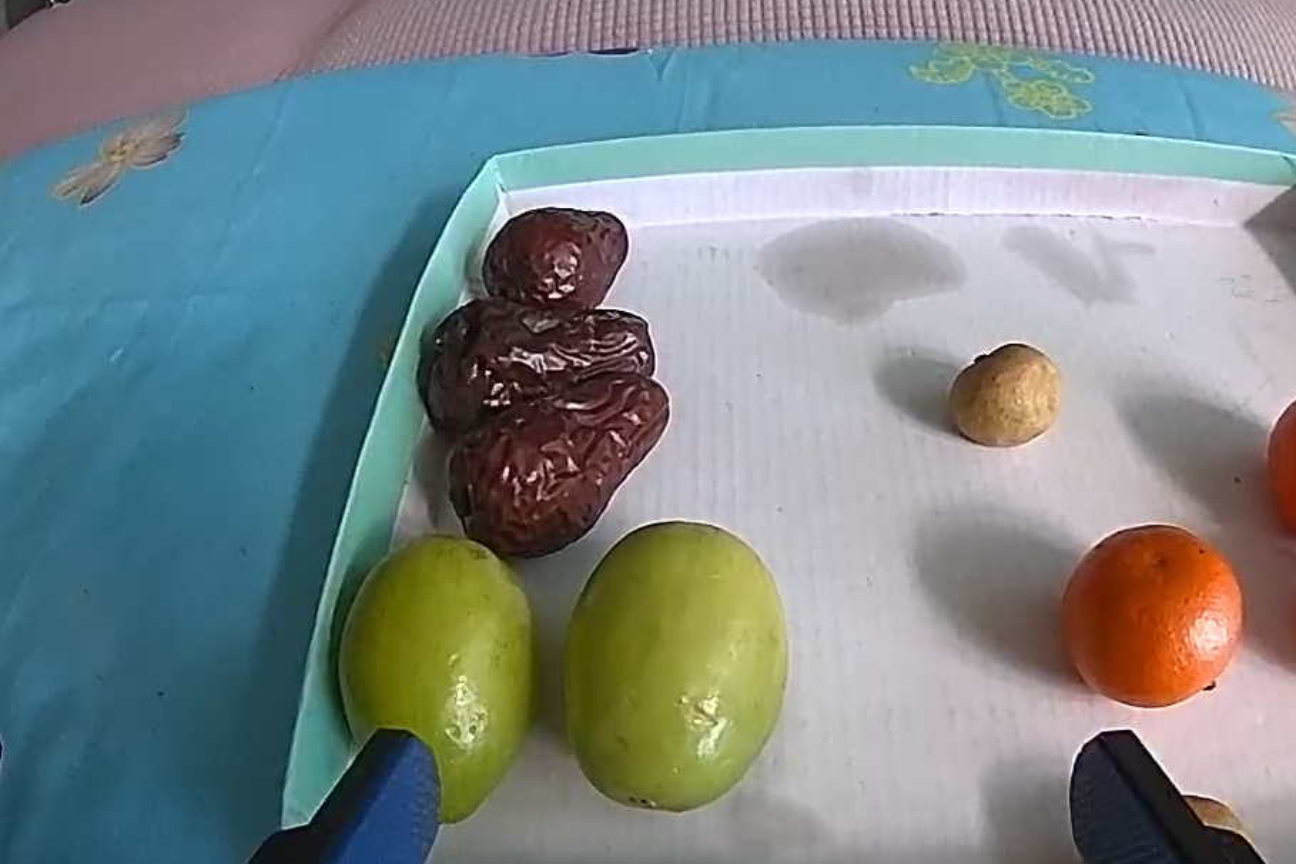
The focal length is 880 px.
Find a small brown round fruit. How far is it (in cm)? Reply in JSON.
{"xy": [1010, 394], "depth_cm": 19.1}
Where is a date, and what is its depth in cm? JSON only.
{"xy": [535, 471], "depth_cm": 17.0}
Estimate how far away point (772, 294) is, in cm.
23.8
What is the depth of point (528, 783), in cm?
15.6
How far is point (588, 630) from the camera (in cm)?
14.0
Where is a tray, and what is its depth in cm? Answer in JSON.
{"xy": [811, 278], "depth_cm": 24.1}
